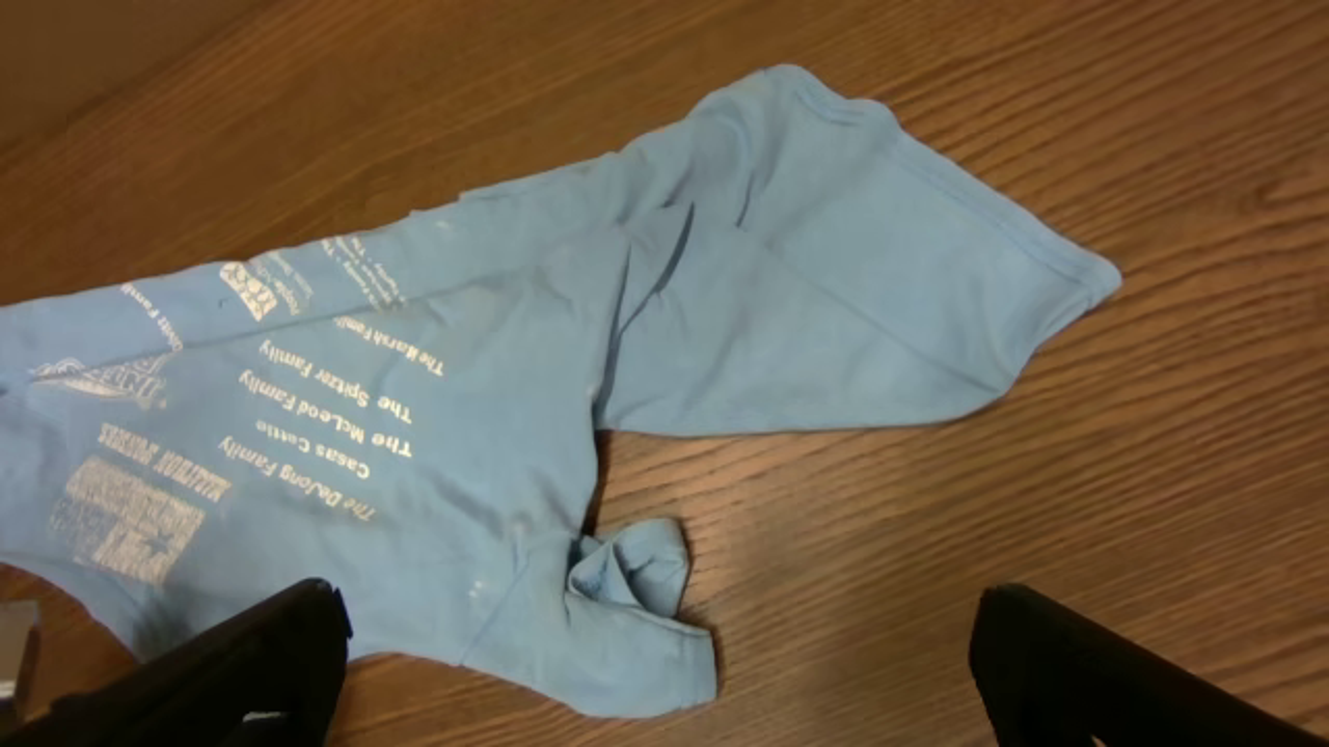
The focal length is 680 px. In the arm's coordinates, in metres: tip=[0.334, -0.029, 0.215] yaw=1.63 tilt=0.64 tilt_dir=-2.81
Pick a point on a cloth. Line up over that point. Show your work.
Cloth: pixel (312, 411)
Going straight down, the gripper lands at: (753, 537)
Offset right in the image ≈ -0.244 m
Offset up in the image ≈ 0.063 m
Image right, in the arm's axes = (cos(yaw), sin(yaw)) = (cos(1.63), sin(1.63)) = (-0.059, 0.998)
Image up, in the arm's axes = (-sin(yaw), cos(yaw)) = (-0.998, -0.059)
Move = offset right * image right + offset up * image up = -0.244 * (-0.059, 0.998) + 0.063 * (-0.998, -0.059) = (-0.048, -0.247) m
Goal = tip + move = (0.334, -0.029) + (-0.048, -0.247) = (0.286, -0.276) m
Length of the move = sqrt((-0.048)^2 + (-0.247)^2) = 0.252 m
Lined up already (within 0.02 m)? 0.252 >= 0.02, so no
